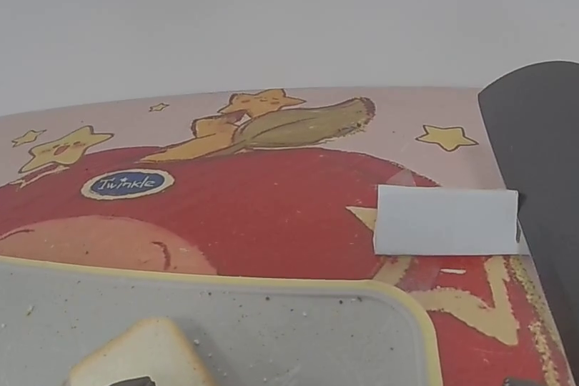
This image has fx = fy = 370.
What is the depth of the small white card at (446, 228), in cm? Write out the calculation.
Actual span ~ 2.8 cm
Edge pixels: (446, 255), (447, 188)
Span in the image = sqrt((447 - 446)**2 + (255 - 188)**2) = 67 px
Depth = focal length * actual span / span in the image = 370 * 2.8 / 67 = 15.5 cm
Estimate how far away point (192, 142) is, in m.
0.263
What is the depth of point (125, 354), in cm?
11.6
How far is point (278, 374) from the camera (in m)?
0.112
